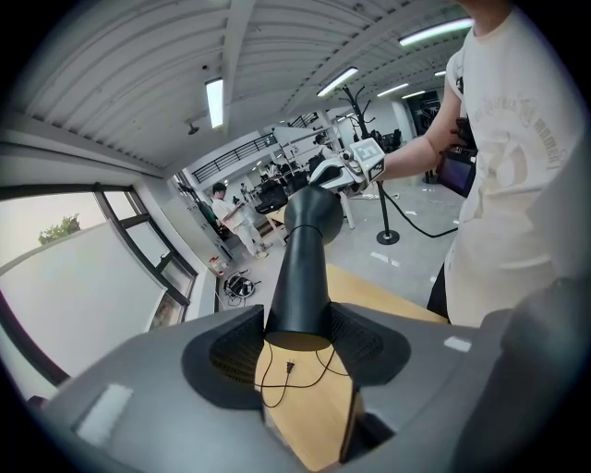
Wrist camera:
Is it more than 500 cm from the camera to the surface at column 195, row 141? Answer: no
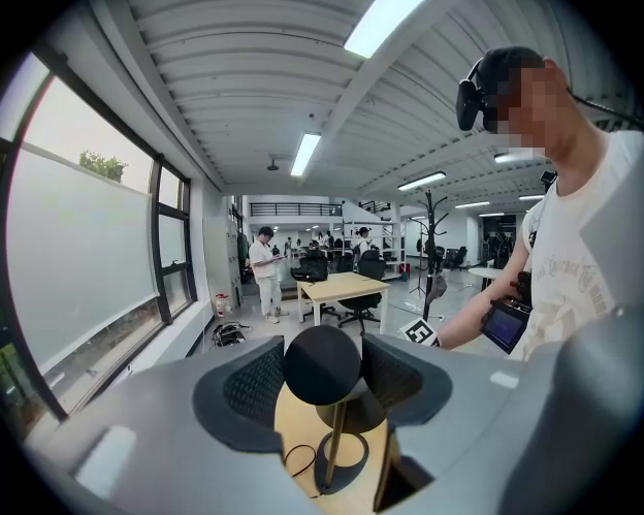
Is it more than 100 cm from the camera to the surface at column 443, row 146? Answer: yes
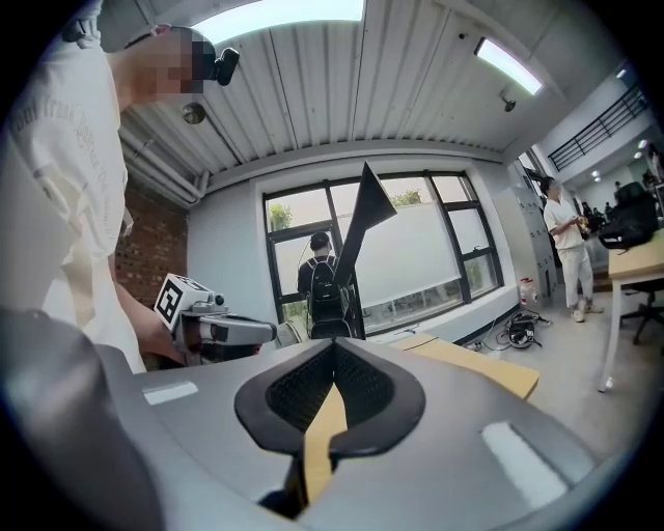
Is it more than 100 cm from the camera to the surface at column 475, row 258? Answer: yes
